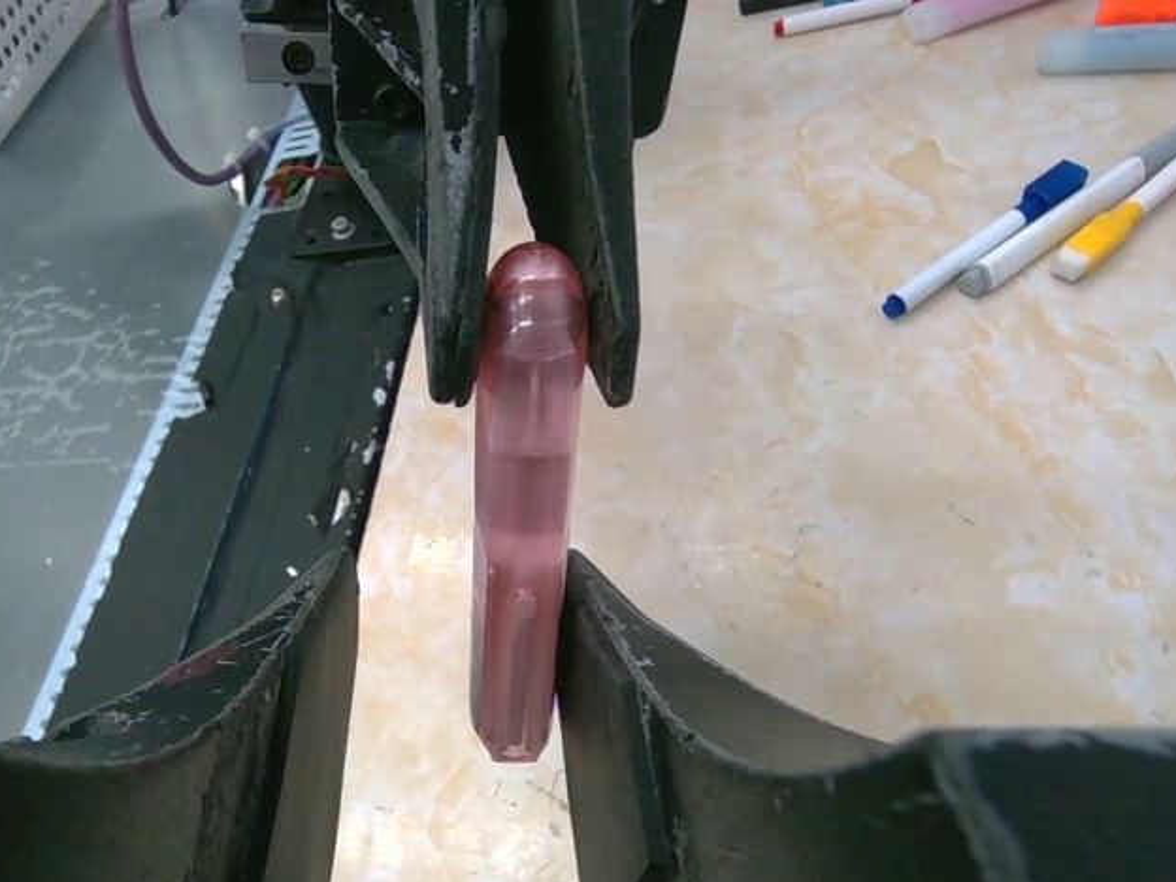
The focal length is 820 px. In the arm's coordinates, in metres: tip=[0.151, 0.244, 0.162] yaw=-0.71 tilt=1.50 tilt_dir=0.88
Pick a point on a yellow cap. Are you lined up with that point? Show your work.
Yellow cap: pixel (1101, 236)
Spot straight below the gripper: (576, 784)
Offset right in the image ≈ 0.226 m
Offset up in the image ≈ 0.186 m
Image right, in the arm's axes = (cos(yaw), sin(yaw)) = (cos(-0.71), sin(-0.71)) = (0.758, -0.652)
Image up, in the arm's axes = (-sin(yaw), cos(yaw)) = (0.652, 0.758)
Move = offset right × image right + offset up × image up = 0.226 × (0.758, -0.652) + 0.186 × (0.652, 0.758) = (0.293, -0.006) m
Goal = tip + move = (0.151, 0.244) + (0.293, -0.006) = (0.444, 0.238) m
Distance to move = √(0.293² + (-0.006)²) = 0.293 m
Lined up (within 0.02 m)? 0.293 ≥ 0.02, so no
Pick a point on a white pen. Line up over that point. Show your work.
White pen: pixel (1118, 183)
Spot straight below the gripper: (576, 784)
Offset right in the image ≈ 0.245 m
Offset up in the image ≈ 0.214 m
Image right, in the arm's axes = (cos(yaw), sin(yaw)) = (cos(-0.71), sin(-0.71)) = (0.758, -0.652)
Image up, in the arm's axes = (-sin(yaw), cos(yaw)) = (0.652, 0.758)
Move = offset right × image right + offset up × image up = 0.245 × (0.758, -0.652) + 0.214 × (0.652, 0.758) = (0.325, 0.002) m
Goal = tip + move = (0.151, 0.244) + (0.325, 0.002) = (0.476, 0.246) m
Distance to move = √(0.325² + 0.002²) = 0.325 m
Lined up before moving (within 0.02 m)? 0.325 ≥ 0.02, so no
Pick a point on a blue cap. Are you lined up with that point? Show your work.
Blue cap: pixel (1061, 179)
Spot straight below the gripper: (576, 784)
Offset right in the image ≈ 0.225 m
Offset up in the image ≈ 0.220 m
Image right, in the arm's axes = (cos(yaw), sin(yaw)) = (cos(-0.71), sin(-0.71)) = (0.758, -0.652)
Image up, in the arm's axes = (-sin(yaw), cos(yaw)) = (0.652, 0.758)
Move = offset right × image right + offset up × image up = 0.225 × (0.758, -0.652) + 0.220 × (0.652, 0.758) = (0.314, 0.020) m
Goal = tip + move = (0.151, 0.244) + (0.314, 0.020) = (0.465, 0.264) m
Distance to move = √(0.314² + 0.020²) = 0.315 m
Lined up (within 0.02 m)? 0.315 ≥ 0.02, so no
